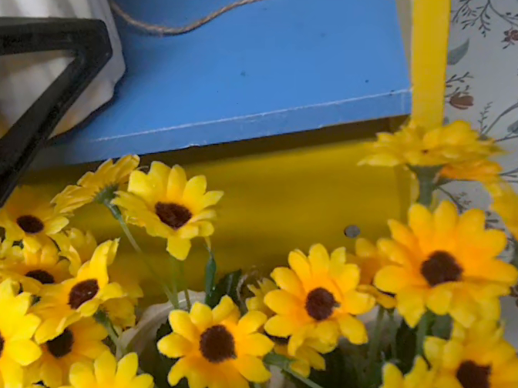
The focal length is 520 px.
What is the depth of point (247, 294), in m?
0.19
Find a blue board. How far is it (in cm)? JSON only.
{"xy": [294, 62], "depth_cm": 22.6}
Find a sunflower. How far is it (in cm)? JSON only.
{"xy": [443, 271], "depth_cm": 15.0}
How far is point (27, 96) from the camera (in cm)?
20.6
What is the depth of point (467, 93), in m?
0.38
